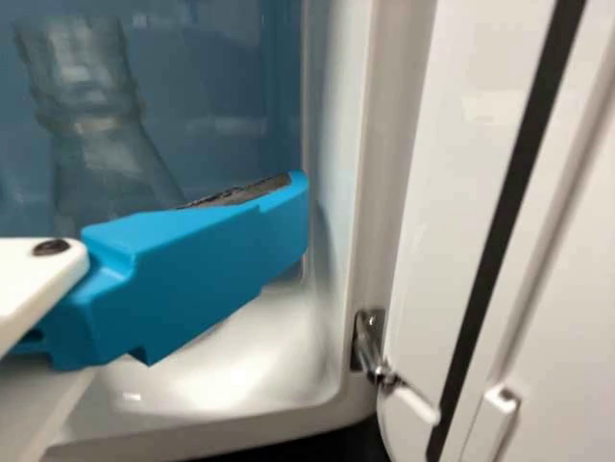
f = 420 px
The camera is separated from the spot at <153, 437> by 17.5 cm.
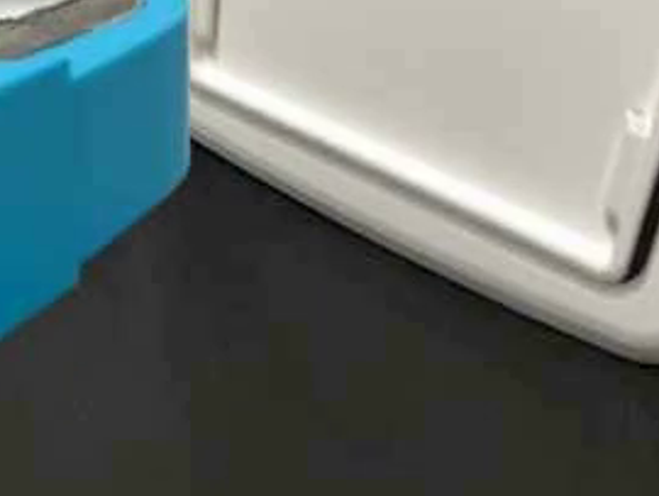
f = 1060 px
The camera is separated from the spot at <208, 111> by 44.8 cm.
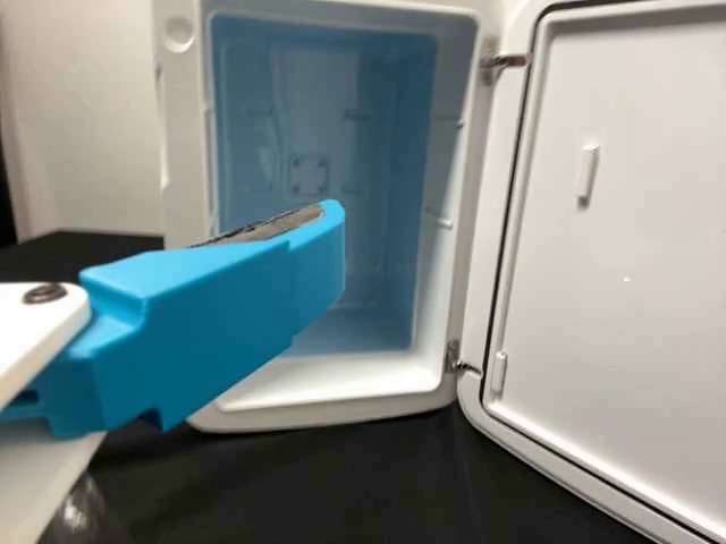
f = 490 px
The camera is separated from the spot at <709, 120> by 28.5 cm.
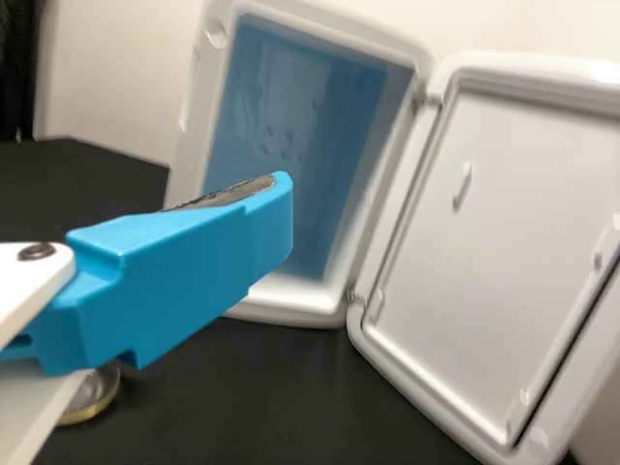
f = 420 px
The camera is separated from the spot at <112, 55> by 115.7 cm.
